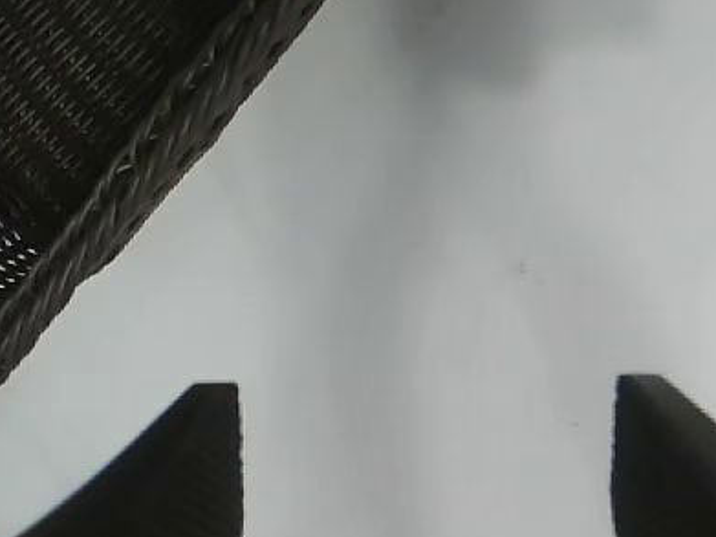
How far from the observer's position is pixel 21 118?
1.240 feet

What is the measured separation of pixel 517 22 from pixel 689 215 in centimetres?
8.4

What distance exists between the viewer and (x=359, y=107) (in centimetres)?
33.1

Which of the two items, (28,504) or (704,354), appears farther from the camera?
(28,504)

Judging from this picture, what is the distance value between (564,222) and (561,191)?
0.41 inches

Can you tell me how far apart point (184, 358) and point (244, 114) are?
100 millimetres

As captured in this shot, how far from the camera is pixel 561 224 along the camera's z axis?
31.0 cm

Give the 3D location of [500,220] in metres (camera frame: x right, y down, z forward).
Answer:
(0.049, -0.016, 0.318)

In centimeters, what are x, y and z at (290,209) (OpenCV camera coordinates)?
(-2.5, -2.2, 34.9)

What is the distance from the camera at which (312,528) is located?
36.6cm

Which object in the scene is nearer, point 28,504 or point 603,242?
point 603,242

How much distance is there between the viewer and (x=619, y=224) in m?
0.302

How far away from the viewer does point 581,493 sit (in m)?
0.322

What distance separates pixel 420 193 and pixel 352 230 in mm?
30

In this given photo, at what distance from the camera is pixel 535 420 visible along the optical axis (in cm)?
32.5

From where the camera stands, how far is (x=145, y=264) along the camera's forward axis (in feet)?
1.241

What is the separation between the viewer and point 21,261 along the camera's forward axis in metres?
0.383

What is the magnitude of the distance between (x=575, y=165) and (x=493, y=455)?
0.347 ft

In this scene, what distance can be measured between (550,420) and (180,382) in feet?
0.484

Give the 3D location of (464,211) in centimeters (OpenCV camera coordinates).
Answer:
(3.7, -2.0, 32.2)
